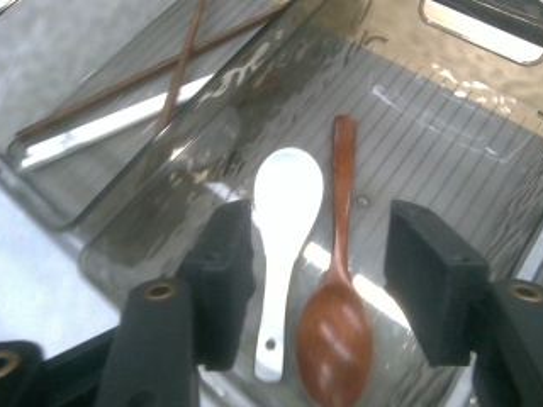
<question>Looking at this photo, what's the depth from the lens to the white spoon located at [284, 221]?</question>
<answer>Depth: 22.4 cm.</answer>
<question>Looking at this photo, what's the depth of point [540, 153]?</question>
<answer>Depth: 23.9 cm.</answer>
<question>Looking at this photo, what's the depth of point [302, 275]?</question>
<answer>Depth: 22.6 cm.</answer>
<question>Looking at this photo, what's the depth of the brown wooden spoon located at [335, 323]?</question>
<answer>Depth: 19.3 cm.</answer>
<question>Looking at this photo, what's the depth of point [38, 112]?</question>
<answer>Depth: 29.0 cm.</answer>
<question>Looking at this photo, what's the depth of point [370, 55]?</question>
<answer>Depth: 28.4 cm.</answer>
